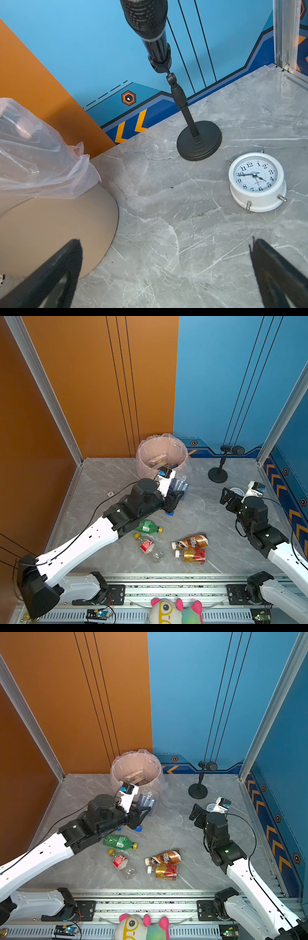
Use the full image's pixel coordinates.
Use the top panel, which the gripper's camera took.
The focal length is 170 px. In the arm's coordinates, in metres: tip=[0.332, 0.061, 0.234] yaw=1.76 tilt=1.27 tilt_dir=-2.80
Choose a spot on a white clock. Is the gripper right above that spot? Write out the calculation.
White clock: at (257, 181)
Where the gripper would land: (236, 293)
Error right in the picture ≈ 0.076 m
Error up in the picture ≈ 0.128 m
Picture right, in the arm's axes = (cos(yaw), sin(yaw)) = (cos(1.76), sin(1.76)) = (-0.188, 0.982)
Picture up, in the arm's axes = (-sin(yaw), cos(yaw)) = (-0.982, -0.188)
Move = error right · picture right + error up · picture up = 0.076 · (-0.188, 0.982) + 0.128 · (-0.982, -0.188) = (-0.140, 0.051) m
Target = tip + move = (0.332, 0.061) + (-0.140, 0.051) = (0.192, 0.112) m
Length of the move = √((-0.140)² + 0.051²) = 0.149 m
Lined up (within 0.02 m)? 0.149 ≥ 0.02, so no
